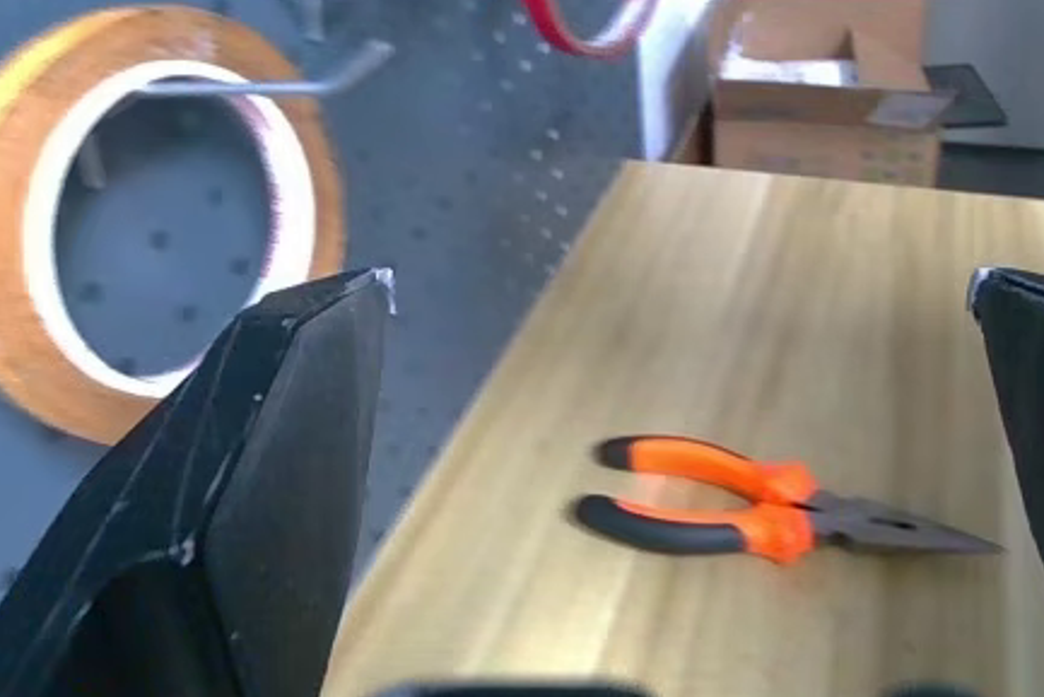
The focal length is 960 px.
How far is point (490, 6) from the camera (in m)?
0.42
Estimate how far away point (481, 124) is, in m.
0.43
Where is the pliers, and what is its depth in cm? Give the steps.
Pixel: (767, 517)
Endpoints: (779, 564), (790, 463)
Apparent span = √((790 - 779)² + (564 - 463)²) = 102 px
Actual span ≈ 4.2 cm
Depth = focal length × actual span / apparent span = 960 × 4.2 / 102 = 39.5 cm
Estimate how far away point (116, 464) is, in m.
0.07
